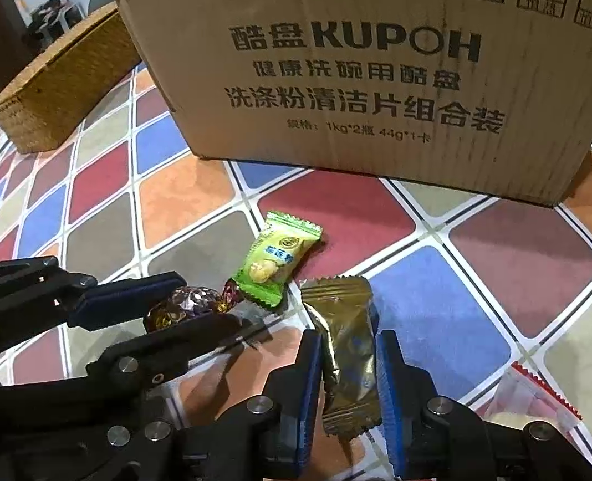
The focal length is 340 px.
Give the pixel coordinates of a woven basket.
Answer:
[66, 77]

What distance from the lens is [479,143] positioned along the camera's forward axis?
5.23 inches

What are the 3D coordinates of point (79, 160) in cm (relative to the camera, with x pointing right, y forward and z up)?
(-21.7, 28.3, 7.8)

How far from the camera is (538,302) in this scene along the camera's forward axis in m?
0.12

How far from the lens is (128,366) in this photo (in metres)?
0.10

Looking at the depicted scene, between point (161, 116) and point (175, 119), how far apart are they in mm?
104

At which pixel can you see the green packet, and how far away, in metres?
(277,260), 0.154 metres

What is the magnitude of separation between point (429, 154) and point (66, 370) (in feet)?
0.78

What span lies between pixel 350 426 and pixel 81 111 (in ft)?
1.39

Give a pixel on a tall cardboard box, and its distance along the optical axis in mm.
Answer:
(388,61), 116 mm

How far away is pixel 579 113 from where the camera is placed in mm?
94

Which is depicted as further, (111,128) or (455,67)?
(111,128)

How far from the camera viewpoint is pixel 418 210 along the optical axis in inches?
6.56

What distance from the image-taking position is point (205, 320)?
0.13 m

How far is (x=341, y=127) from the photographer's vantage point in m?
0.16

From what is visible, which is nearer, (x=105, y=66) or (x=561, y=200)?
(x=561, y=200)

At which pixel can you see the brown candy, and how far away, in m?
[180, 307], 0.139 m

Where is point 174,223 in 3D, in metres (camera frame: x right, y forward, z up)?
(-0.074, 0.200, 0.010)

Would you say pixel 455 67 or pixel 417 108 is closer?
pixel 455 67

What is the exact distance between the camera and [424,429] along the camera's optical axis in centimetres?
6.5

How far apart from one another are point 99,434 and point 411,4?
164 millimetres
